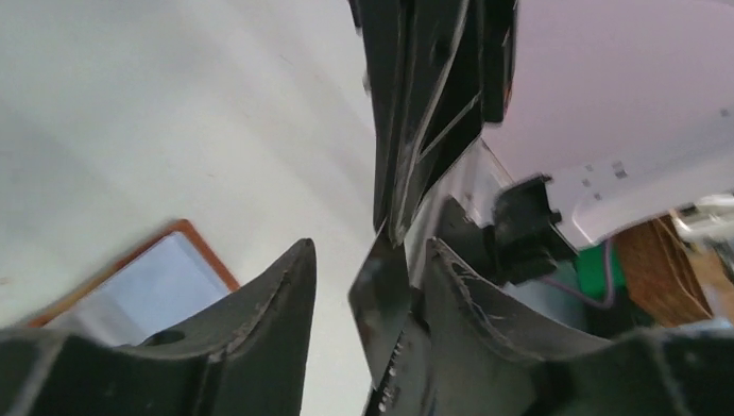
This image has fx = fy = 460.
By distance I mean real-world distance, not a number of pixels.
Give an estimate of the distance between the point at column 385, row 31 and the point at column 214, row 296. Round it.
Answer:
21 centimeters
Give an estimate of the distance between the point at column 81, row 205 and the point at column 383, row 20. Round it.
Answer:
21 centimeters
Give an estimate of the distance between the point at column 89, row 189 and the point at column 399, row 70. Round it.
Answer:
21 centimeters
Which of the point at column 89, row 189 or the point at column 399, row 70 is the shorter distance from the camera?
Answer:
the point at column 399, row 70
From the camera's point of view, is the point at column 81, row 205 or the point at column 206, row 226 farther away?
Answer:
the point at column 206, row 226
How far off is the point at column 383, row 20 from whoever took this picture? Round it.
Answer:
18 centimeters
